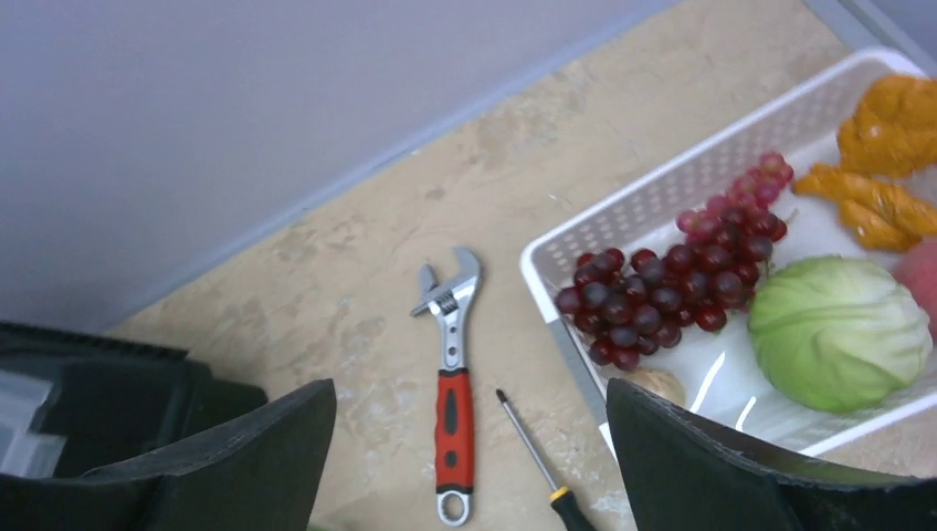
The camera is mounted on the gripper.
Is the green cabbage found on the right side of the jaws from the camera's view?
yes
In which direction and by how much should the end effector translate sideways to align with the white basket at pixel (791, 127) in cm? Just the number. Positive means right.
25.2
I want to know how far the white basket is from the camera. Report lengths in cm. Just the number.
37.2
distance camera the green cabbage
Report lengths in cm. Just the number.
27.6
